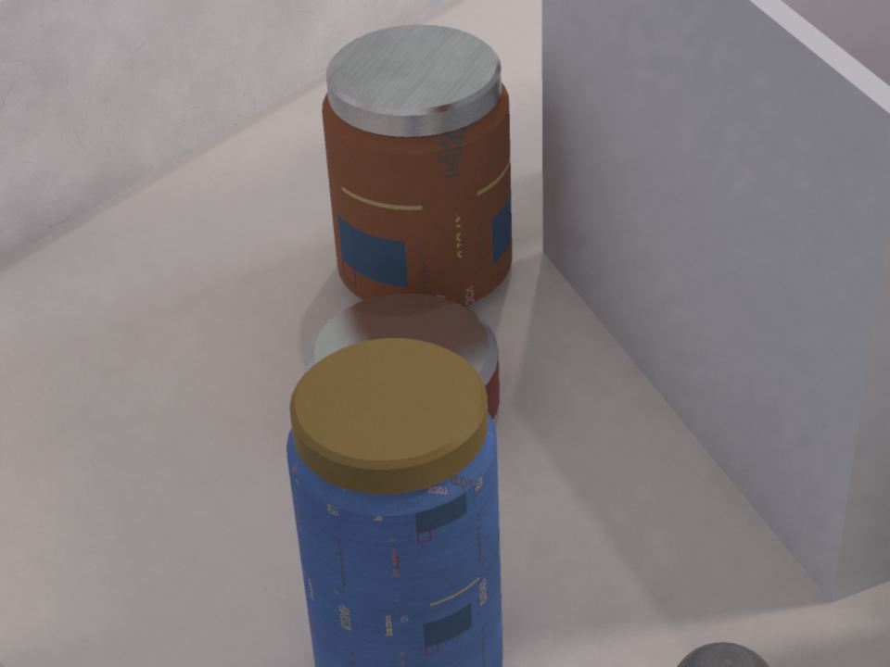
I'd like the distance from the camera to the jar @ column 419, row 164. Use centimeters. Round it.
76 cm.
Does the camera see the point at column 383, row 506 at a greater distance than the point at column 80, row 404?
No.
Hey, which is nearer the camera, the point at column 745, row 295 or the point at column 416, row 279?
The point at column 745, row 295.
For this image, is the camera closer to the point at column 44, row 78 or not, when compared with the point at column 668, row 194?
No.
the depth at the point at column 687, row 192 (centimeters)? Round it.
69 cm.
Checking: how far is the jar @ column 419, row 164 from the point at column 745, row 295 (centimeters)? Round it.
17 cm.
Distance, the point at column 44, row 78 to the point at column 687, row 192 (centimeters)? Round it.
34 cm.
